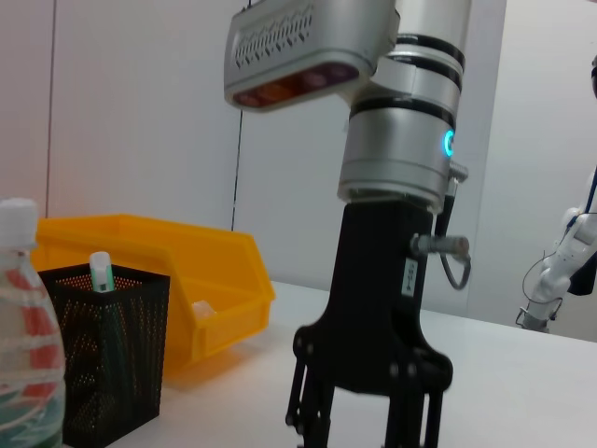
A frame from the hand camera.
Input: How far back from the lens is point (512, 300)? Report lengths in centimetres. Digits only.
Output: 243.8
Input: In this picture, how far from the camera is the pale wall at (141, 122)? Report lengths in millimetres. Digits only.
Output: 739
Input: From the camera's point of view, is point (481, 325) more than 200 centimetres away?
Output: no
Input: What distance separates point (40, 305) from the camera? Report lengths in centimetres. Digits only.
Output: 25.9
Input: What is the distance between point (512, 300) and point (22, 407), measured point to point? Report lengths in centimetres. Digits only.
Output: 244.3
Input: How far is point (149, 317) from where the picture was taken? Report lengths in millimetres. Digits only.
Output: 407
